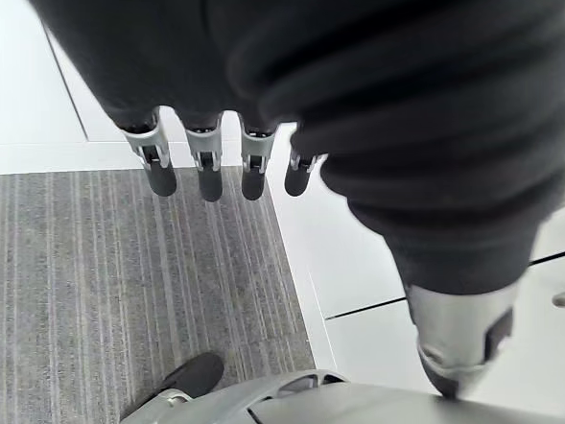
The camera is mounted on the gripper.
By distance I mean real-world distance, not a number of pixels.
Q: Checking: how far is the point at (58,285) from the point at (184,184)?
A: 12.5 inches
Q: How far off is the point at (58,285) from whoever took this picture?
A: 21.3 inches
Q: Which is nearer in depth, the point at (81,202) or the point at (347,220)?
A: the point at (347,220)
